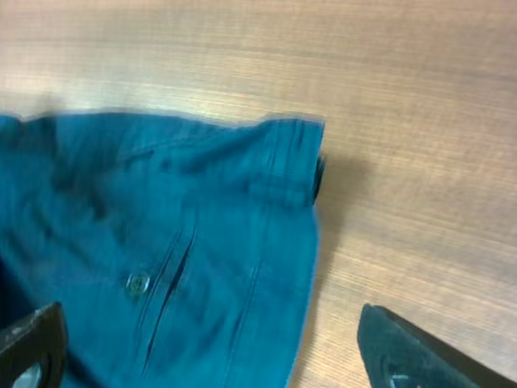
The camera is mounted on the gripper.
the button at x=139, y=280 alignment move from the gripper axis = 6.2 centimetres left and 9.8 centimetres down
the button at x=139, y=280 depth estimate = 26.3 centimetres
